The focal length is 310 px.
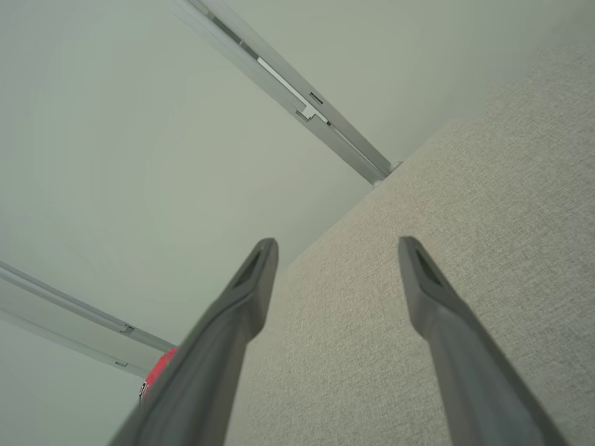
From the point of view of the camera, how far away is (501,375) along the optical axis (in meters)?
0.06

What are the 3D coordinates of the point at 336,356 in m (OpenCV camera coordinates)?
(0.035, 0.120, 0.272)

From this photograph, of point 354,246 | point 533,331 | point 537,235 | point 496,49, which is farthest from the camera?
point 496,49

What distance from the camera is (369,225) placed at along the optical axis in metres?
0.36

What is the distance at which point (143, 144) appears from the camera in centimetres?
69.9

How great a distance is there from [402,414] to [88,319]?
107.1 centimetres

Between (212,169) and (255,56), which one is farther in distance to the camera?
(212,169)

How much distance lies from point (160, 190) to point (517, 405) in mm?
801

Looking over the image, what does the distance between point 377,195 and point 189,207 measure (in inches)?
20.75

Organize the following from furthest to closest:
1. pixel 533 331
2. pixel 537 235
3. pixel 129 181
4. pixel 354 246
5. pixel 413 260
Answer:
1. pixel 129 181
2. pixel 354 246
3. pixel 537 235
4. pixel 533 331
5. pixel 413 260

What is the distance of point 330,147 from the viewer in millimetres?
673

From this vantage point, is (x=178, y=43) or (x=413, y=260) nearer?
(x=413, y=260)

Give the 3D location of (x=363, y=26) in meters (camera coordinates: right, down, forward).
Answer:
(0.122, -0.364, 0.548)

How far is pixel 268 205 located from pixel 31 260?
69.9 centimetres

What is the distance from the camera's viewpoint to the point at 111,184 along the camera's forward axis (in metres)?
0.76

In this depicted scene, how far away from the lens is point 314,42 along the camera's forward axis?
0.57 metres

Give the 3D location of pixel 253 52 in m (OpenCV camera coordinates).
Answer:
(-0.085, -0.332, 0.598)

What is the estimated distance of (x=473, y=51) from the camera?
21.66 inches

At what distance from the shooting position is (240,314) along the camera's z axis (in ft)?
0.27

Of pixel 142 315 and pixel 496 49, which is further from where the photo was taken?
pixel 142 315

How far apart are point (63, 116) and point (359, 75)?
2.062 ft

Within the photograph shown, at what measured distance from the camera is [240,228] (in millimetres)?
799

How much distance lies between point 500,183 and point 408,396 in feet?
0.58
